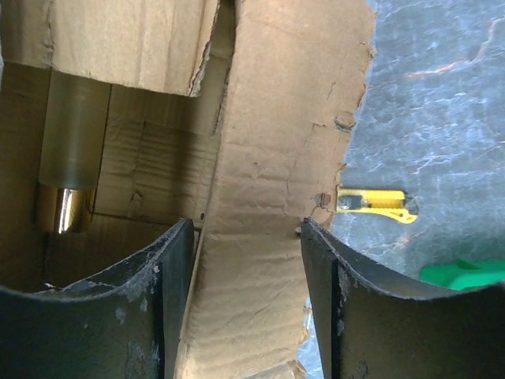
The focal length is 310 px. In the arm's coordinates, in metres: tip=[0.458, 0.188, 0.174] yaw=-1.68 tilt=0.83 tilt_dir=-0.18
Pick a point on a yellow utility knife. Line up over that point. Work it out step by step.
Yellow utility knife: at (393, 204)
Spot straight below the gripper: (246, 227)
Gap right in the image ≈ 0.160 m
Gap up in the image ≈ -0.008 m (measured in the arm's xy plane; from this camera angle, the point appears above the landing spot)
Image right, in the arm's axes = (cos(yaw), sin(yaw)) = (cos(-1.68), sin(-1.68)) = (-0.109, -0.994)
Image up, in the arm's axes = (-sin(yaw), cos(yaw)) = (0.994, -0.109)
Move = gap right * image right + gap up * image up = 0.160 * (-0.109, -0.994) + (-0.008) * (0.994, -0.109) = (-0.025, -0.158) m
Target = tip + move = (0.458, 0.188) + (-0.025, -0.158) = (0.433, 0.030) m
Distance to move = sqrt((-0.025)^2 + (-0.158)^2) = 0.160 m
Lined up before moving (within 0.02 m)? 0.160 >= 0.02, so no
